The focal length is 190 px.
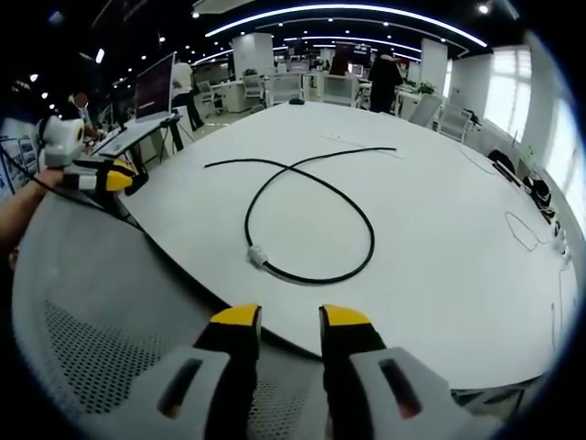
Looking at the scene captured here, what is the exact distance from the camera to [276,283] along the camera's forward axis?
25.2 centimetres

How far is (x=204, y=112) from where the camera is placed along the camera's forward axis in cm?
397.7

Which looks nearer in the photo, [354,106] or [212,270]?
[212,270]

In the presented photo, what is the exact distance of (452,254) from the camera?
0.262 m

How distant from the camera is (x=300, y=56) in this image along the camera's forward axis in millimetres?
2790

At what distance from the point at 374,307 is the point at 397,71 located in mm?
2844

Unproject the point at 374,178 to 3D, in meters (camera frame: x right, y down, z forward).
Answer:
(0.196, -0.104, 0.424)

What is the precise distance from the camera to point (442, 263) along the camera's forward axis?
0.252m

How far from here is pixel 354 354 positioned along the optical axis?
6.0 centimetres

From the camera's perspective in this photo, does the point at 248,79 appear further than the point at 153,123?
Yes

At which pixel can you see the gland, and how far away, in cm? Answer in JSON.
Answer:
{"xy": [257, 253], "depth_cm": 27.1}

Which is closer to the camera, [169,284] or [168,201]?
[169,284]

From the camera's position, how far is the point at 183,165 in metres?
0.516

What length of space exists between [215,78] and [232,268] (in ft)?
21.677

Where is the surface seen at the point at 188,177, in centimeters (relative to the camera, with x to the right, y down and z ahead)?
(-28.5, -12.1, 46.2)

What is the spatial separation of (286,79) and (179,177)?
126.31 inches

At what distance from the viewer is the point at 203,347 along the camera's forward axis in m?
0.066

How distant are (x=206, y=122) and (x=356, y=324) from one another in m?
4.807
